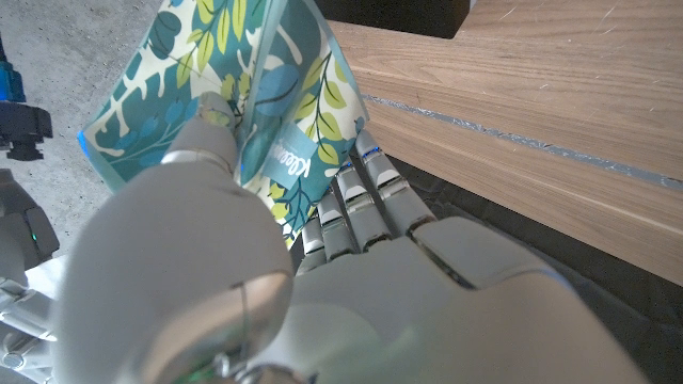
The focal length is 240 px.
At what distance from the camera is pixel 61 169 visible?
799 mm

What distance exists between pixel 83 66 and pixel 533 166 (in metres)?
1.18

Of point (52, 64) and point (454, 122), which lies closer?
point (454, 122)

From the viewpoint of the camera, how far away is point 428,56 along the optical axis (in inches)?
12.77

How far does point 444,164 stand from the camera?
57.5 cm

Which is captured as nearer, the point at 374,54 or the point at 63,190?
the point at 374,54

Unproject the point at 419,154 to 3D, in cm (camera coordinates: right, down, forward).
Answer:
(21.3, -10.2, 60.9)

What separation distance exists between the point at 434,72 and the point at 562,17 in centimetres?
15.2

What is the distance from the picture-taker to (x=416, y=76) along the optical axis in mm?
374

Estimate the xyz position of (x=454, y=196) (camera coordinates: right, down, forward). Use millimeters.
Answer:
(302, -2, 613)

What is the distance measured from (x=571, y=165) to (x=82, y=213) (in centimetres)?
137.2

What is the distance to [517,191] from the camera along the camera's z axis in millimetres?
472

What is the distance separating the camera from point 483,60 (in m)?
0.28

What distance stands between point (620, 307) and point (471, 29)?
0.52 m

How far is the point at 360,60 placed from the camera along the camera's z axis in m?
0.43

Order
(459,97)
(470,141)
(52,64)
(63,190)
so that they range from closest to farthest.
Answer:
1. (459,97)
2. (470,141)
3. (52,64)
4. (63,190)

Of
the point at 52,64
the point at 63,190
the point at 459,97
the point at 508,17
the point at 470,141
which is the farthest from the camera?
the point at 63,190

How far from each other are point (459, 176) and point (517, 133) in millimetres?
235

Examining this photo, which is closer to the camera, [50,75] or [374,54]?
[374,54]

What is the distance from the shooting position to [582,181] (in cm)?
34.2

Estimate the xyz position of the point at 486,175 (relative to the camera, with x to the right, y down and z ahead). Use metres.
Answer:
(0.309, -0.042, 0.492)

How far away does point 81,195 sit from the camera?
33.70 inches

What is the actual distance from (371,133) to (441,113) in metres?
0.30
